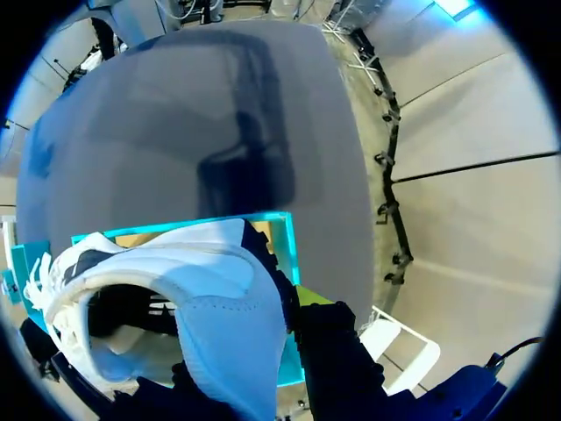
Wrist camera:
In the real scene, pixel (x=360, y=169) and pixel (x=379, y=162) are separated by 108.2 cm, point to point.
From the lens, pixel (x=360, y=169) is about 39.8 cm away.
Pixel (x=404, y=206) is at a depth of 111.5 cm.
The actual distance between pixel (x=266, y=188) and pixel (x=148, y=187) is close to 25.0 cm.
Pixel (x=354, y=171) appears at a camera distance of 39.5 cm.
